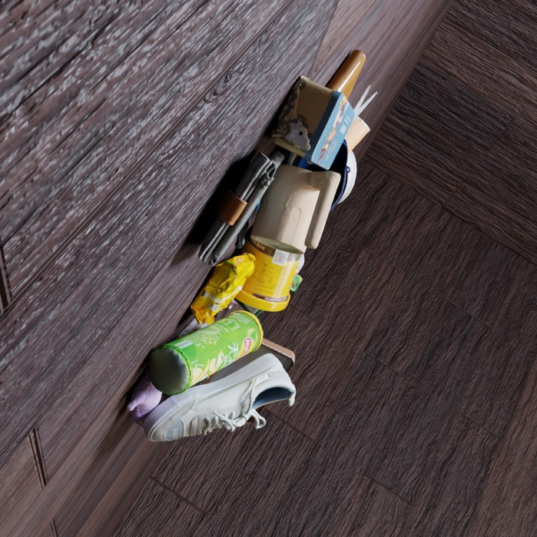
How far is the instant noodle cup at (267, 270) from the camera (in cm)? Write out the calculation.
Edges: (275, 248), (258, 310)
Real size across the view ≈ 10.8 cm
Size in the image = √((275 − 258)² + (310 − 248)²) = 64 px
Focal length ≈ 700 px
Distance from the camera = focal length × real size ÷ size in the image = 700 × 10.8 ÷ 64 = 118.1 cm
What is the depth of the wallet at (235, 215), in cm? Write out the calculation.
Edges: (276, 151), (210, 264)
Real size across the view ≈ 14.5 cm
Size in the image = √((276 − 210)² + (264 − 151)²) = 131 px
Distance from the camera = focal length × real size ÷ size in the image = 700 × 14.5 ÷ 131 = 77.5 cm
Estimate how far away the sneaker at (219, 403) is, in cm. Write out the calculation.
Edges: (148, 440), (290, 377)
Real size across the view ≈ 23.5 cm
Size in the image = √((290 − 148)² + (440 − 377)²) = 155 px
Distance from the camera = focal length × real size ÷ size in the image = 700 × 23.5 ÷ 155 = 106.1 cm
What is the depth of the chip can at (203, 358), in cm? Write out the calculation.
Edges: (149, 380), (261, 324)
Real size across the view ≈ 18.4 cm
Size in the image = √((261 − 149)² + (380 − 324)²) = 125 px
Distance from the camera = focal length × real size ÷ size in the image = 700 × 18.4 ÷ 125 = 103.0 cm
